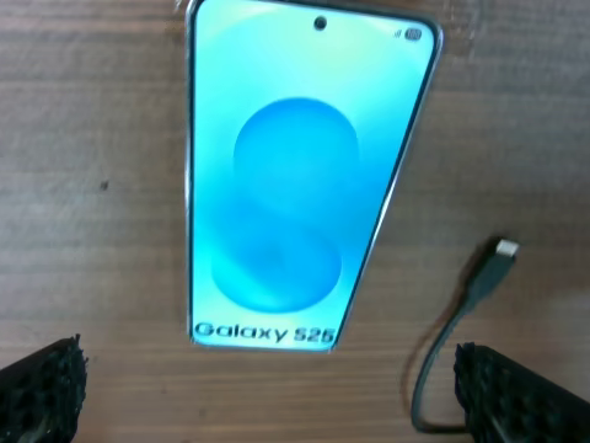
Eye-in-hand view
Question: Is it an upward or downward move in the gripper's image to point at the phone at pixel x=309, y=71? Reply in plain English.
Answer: Up.

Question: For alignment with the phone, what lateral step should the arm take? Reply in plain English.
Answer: 1.0 centimetres right to line up with the phone.

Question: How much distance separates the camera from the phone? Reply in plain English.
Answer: Depth: 11.4 centimetres.

